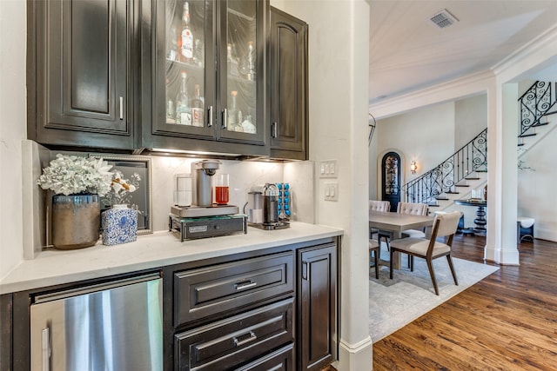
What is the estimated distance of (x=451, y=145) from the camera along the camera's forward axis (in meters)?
8.16

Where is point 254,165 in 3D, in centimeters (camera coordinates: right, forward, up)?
(-20, 216, 17)

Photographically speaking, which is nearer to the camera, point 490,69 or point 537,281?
point 537,281

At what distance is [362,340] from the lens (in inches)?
69.4

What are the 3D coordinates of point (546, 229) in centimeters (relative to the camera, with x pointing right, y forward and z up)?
(584, 556, -97)

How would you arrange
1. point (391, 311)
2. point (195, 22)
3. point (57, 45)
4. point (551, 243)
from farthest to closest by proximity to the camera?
1. point (551, 243)
2. point (391, 311)
3. point (195, 22)
4. point (57, 45)

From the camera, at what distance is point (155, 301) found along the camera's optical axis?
1103mm

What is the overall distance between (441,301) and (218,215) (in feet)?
8.67

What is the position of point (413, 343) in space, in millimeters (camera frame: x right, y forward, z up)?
(1089, 2057, -1274)

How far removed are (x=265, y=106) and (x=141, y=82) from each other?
2.48ft

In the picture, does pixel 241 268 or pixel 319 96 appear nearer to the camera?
pixel 241 268

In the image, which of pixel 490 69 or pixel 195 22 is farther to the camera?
pixel 490 69

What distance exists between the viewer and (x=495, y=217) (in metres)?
4.09

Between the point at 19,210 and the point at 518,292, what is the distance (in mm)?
4467

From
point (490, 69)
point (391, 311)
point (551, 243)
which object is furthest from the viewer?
point (551, 243)

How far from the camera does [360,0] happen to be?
5.65 ft

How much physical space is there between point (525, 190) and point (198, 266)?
307 inches

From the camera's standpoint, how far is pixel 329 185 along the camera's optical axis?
6.20 feet

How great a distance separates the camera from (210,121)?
1.56 metres

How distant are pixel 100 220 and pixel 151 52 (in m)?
0.95

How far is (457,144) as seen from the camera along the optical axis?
8.04 metres

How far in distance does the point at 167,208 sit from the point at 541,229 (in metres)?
7.67

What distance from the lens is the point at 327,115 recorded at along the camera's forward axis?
191cm
